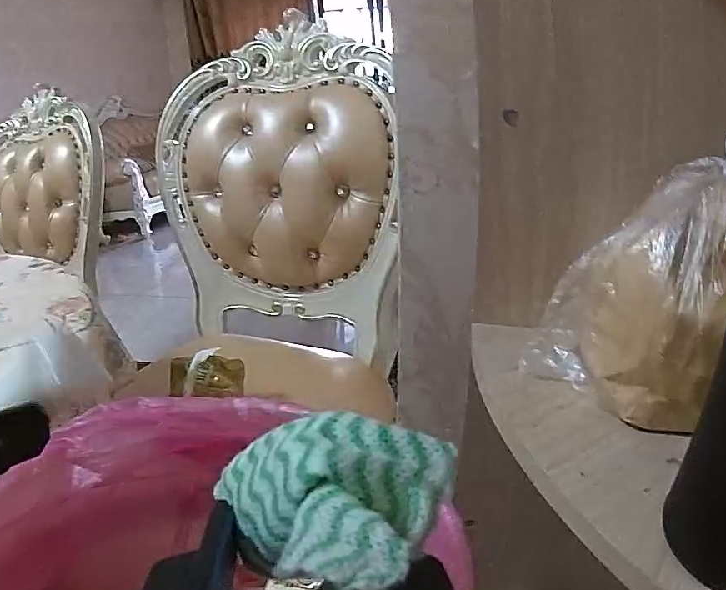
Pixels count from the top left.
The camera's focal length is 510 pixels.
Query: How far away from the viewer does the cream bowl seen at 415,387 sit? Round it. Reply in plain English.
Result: This image doesn't seem to have a cream bowl in it.
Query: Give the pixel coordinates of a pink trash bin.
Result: 31,533
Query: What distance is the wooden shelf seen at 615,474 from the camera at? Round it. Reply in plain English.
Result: I'd estimate 20 cm.
